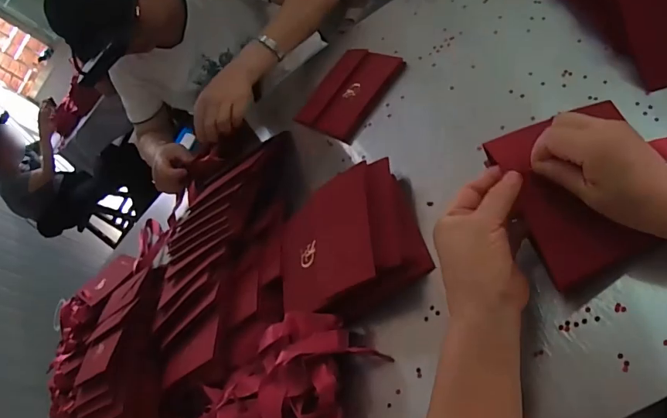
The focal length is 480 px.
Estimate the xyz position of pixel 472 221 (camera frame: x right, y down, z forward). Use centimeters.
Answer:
(10.2, 0.8, 34.1)

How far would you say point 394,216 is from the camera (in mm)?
486

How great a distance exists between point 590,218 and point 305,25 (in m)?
0.565

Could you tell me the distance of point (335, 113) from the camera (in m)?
0.668

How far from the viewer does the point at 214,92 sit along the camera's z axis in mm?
703

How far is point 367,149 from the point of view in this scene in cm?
60.3

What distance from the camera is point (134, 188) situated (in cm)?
230.2

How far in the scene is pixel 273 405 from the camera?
443 millimetres

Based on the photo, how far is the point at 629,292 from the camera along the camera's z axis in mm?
330

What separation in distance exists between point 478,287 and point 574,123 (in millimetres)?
140

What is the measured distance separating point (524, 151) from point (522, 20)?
10.90 inches

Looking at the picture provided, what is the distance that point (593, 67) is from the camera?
0.448 meters

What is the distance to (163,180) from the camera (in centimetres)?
79.6

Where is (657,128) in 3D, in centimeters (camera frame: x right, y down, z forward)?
(29.2, -9.3, 37.0)

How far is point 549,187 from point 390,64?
354mm

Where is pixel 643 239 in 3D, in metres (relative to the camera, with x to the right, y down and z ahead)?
(0.257, 0.015, 0.339)
